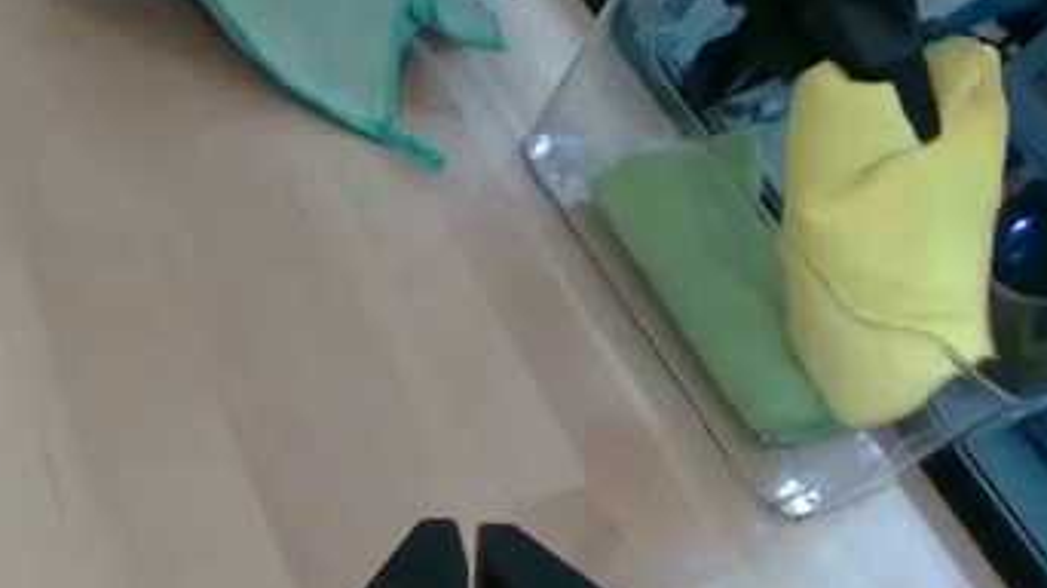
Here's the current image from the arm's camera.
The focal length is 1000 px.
how long the yellow towel at (895, 197) in real life
(Unit: cm)
13.4

From this vantage point, how far off is the cloth at (678, 194)? (Unit: cm)
48.5

What's the depth to the yellow towel at (895, 197)? (Unit: cm)
40.0

